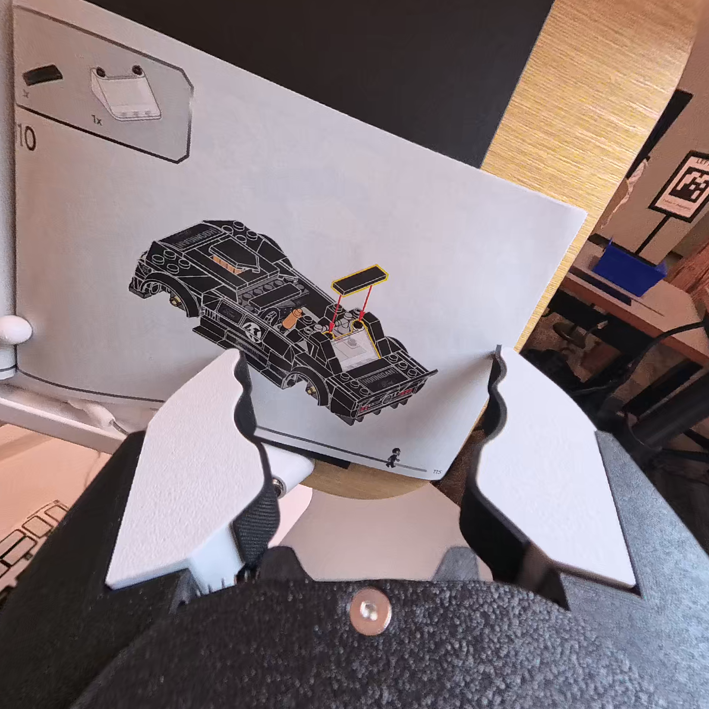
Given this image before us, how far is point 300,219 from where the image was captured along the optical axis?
0.375ft

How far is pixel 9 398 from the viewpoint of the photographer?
0.142m

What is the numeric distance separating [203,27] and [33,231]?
0.084m

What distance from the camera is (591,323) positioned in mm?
1186

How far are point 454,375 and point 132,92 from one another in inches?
5.24

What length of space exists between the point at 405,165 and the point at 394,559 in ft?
0.991

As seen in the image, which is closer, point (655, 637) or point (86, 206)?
point (655, 637)

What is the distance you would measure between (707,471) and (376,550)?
7.623ft

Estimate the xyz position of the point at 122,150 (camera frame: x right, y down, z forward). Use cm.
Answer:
(-6.8, -6.0, 10.9)

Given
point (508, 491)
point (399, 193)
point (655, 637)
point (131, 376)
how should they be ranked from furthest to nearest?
point (131, 376), point (399, 193), point (508, 491), point (655, 637)

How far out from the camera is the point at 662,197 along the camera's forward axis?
6.298ft

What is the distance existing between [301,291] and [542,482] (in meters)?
0.092

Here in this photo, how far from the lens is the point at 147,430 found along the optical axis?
0.088 m

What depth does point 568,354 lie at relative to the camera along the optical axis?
2.236 m

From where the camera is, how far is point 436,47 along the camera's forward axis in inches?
3.74

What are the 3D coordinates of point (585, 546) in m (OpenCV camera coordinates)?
(0.041, 0.034, 0.058)

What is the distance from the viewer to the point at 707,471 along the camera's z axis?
1685 millimetres

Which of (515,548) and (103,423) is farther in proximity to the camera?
(103,423)

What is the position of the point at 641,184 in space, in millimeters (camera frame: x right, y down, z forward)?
(3012, -1766, 3557)

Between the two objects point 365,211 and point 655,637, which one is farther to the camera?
point 365,211

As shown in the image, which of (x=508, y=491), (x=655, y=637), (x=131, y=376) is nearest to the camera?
(x=655, y=637)

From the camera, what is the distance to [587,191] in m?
0.109

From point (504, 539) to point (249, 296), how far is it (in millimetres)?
105
